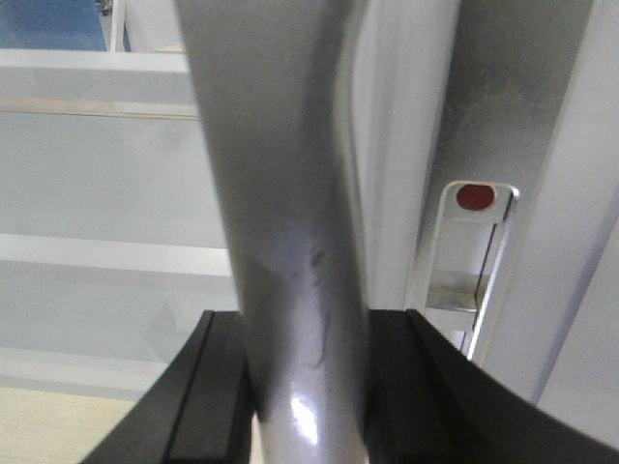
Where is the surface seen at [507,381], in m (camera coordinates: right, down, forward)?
(0.091, 0.076, 0.222)

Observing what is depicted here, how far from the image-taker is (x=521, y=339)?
210 millimetres

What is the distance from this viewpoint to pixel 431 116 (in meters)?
0.16

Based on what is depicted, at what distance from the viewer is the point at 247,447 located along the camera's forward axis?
0.08 m

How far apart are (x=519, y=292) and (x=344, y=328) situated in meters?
0.15

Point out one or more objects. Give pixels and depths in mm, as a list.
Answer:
- lock plate (474, 255): 196 mm

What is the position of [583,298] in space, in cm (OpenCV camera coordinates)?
(11.1, 3.3, 19.6)

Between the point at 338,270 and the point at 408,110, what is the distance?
100 mm

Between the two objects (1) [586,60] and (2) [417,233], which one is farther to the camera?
(2) [417,233]

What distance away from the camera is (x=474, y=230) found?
7.48 inches

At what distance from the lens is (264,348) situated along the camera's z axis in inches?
3.10

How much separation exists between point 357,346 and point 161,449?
3.3 centimetres

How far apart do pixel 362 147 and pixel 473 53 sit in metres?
0.05

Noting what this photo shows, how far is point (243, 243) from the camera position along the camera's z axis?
68mm

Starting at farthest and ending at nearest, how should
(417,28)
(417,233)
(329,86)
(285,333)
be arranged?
(417,233) → (417,28) → (285,333) → (329,86)

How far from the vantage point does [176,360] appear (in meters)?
0.09

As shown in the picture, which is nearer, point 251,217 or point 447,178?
point 251,217

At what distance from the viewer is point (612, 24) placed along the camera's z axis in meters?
0.14
